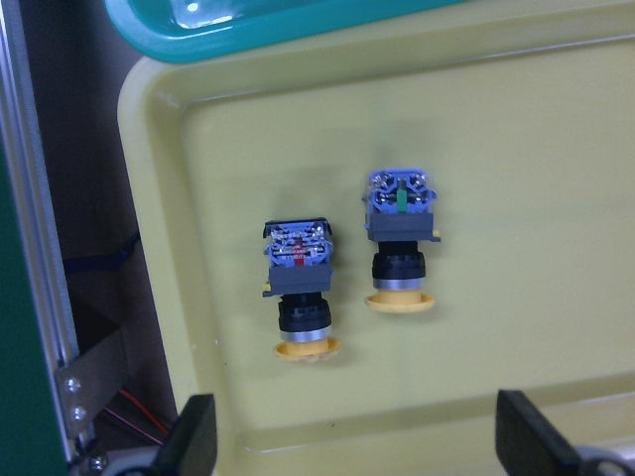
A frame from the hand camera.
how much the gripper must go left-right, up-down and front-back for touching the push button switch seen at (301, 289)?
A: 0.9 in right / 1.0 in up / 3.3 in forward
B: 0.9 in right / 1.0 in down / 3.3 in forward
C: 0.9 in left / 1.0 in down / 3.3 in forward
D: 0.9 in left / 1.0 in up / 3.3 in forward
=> D: 0.9 in left / 1.0 in up / 3.3 in forward
